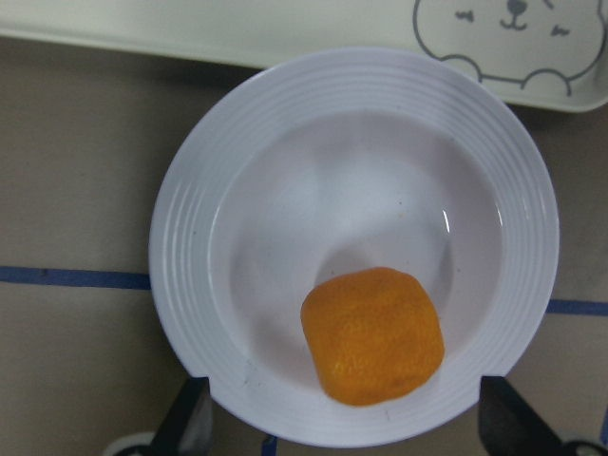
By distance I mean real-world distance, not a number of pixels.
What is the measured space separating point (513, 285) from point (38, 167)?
12.23 inches

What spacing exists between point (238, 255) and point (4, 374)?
18.0cm

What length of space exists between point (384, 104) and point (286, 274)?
0.395 feet

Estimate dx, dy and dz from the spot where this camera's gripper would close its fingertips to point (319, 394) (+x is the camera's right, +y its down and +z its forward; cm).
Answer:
(-0.5, 4.7, 11.7)

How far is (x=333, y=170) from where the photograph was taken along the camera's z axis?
276 millimetres

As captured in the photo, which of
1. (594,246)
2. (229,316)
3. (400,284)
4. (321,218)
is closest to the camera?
(400,284)

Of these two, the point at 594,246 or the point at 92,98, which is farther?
the point at 594,246

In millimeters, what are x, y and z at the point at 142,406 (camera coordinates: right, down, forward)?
(-114, 123, 302)

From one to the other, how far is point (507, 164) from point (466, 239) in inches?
2.18

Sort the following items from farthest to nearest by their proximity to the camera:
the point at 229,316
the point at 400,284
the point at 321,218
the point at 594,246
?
the point at 594,246
the point at 321,218
the point at 229,316
the point at 400,284

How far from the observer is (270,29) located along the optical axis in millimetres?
271

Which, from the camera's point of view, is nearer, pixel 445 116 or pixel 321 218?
pixel 445 116

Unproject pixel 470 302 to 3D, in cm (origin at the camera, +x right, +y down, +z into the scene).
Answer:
(10.9, 5.1, 29.5)

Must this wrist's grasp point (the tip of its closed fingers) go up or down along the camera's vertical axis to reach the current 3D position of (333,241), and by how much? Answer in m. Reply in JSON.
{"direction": "up", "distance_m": 0.049}

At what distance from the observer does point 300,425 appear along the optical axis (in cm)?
27.2

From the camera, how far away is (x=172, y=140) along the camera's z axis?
0.905ft

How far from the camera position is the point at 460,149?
27.0cm

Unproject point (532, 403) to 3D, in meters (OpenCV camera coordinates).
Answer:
(0.173, 0.136, 0.338)

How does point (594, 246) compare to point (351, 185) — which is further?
point (594, 246)

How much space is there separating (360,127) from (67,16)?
18.4 cm

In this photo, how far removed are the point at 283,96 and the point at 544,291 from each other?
0.677 ft

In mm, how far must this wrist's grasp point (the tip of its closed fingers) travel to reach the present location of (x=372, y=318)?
76

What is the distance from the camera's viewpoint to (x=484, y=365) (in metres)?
0.291

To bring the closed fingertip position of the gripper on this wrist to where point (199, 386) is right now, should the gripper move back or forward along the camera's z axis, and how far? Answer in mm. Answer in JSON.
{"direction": "back", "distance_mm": 23}

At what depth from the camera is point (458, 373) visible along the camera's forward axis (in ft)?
0.956

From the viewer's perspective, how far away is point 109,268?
28.4 cm

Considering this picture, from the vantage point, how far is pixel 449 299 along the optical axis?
0.300 meters
